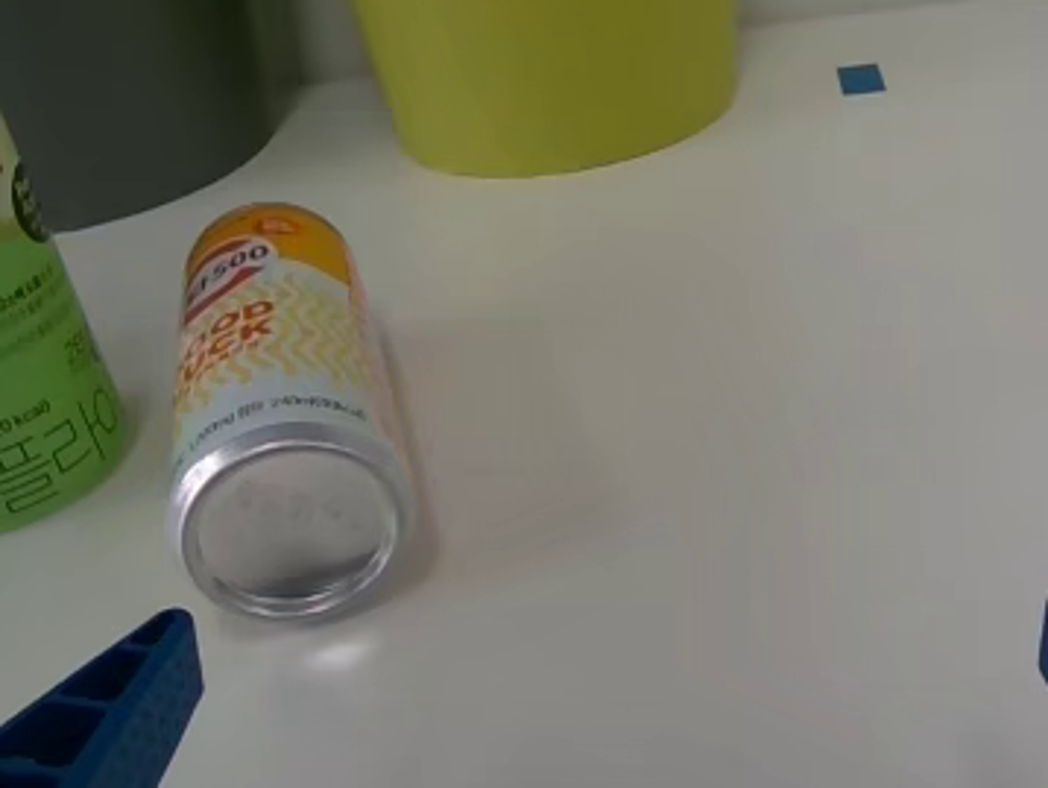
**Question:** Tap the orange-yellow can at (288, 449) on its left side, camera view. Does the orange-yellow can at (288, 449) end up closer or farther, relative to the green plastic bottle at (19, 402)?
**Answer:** farther

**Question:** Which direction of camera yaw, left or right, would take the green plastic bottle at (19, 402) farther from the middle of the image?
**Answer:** right

